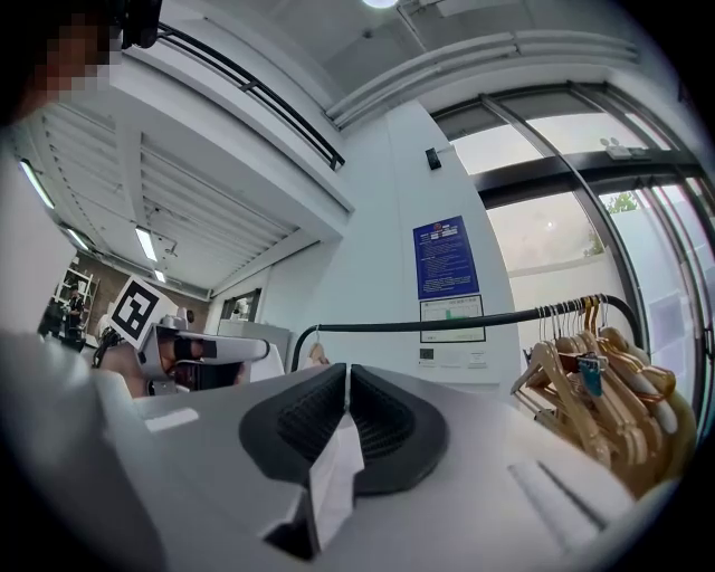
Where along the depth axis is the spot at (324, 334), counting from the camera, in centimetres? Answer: Around 115.7 cm.
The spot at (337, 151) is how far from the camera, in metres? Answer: Around 2.115 m.
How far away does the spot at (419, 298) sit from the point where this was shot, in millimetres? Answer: Around 843 mm.
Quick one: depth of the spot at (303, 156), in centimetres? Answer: Around 102.3 cm.
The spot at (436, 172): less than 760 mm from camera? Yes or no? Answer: No.
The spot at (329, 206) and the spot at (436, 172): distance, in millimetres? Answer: Around 871 mm.
